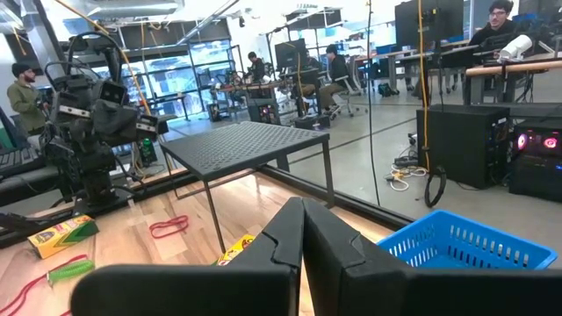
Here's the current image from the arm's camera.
The camera is separated from the spot at pixel (208, 39) by 4.32 m.
Seen from the camera, the spot at pixel (234, 149) lies at a depth of 0.47 m.
The spot at pixel (87, 155) and the spot at pixel (298, 96) sit about 3.36 m from each other.
In the depth comparison of the spot at pixel (208, 78) and the spot at pixel (87, 155), the closer one is the spot at pixel (87, 155).
The estimated depth of the spot at pixel (370, 209) from the camera is 0.45 m.
